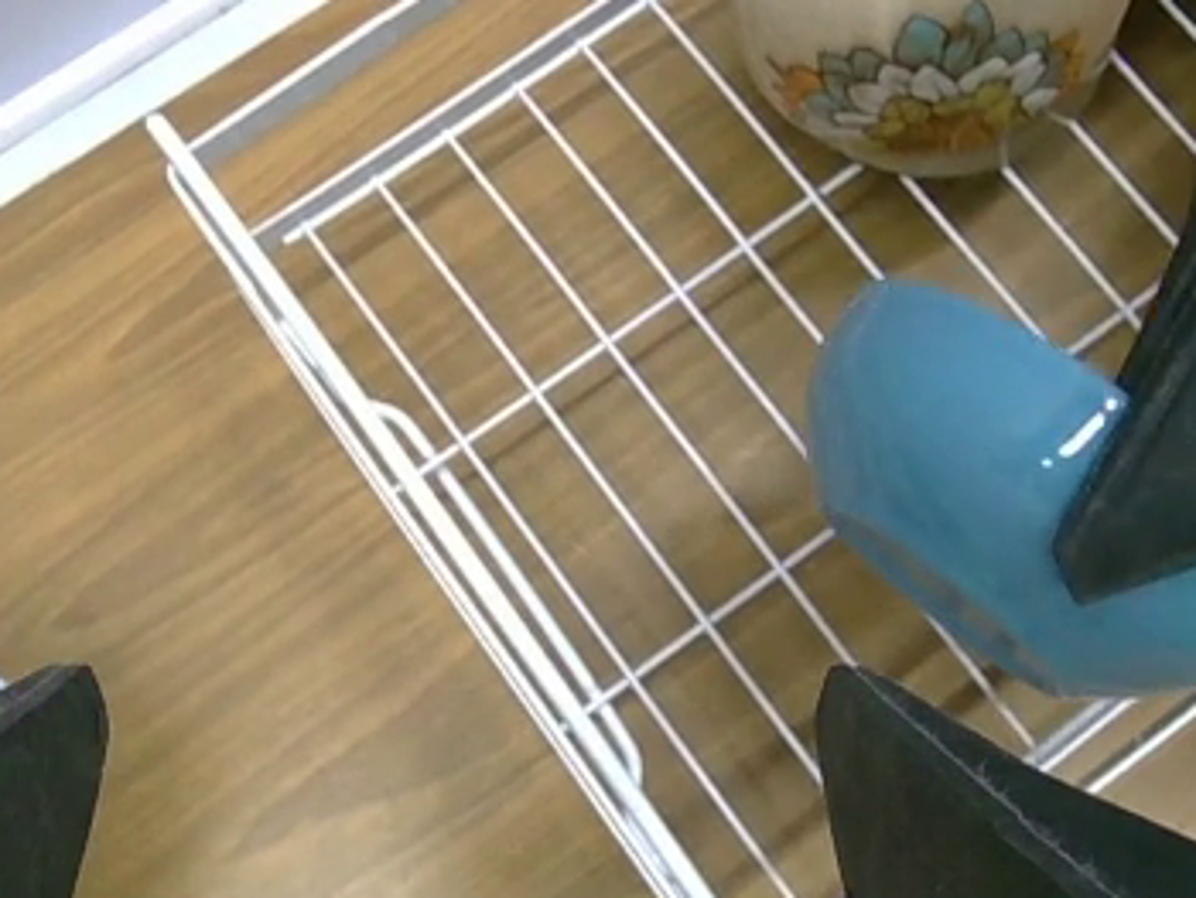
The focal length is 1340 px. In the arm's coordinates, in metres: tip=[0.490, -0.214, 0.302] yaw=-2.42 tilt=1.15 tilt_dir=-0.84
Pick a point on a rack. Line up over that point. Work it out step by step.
Rack: at (551, 305)
Where the gripper would land: (524, 829)
Offset right in the picture ≈ 0.011 m
Offset up in the picture ≈ 0.173 m
Picture right, in the arm's axes = (cos(yaw), sin(yaw)) = (cos(-2.42), sin(-2.42)) = (-0.751, -0.661)
Picture up, in the arm's axes = (-sin(yaw), cos(yaw)) = (0.661, -0.751)
Move = offset right × picture right + offset up × picture up = 0.011 × (-0.751, -0.661) + 0.173 × (0.661, -0.751) = (0.106, -0.137) m
Target = tip + move = (0.490, -0.214) + (0.106, -0.137) = (0.596, -0.351) m
Length of the move = √(0.106² + (-0.137)²) = 0.173 m
Lined up before the move (within 0.02 m)? 0.173 ≥ 0.02, so no
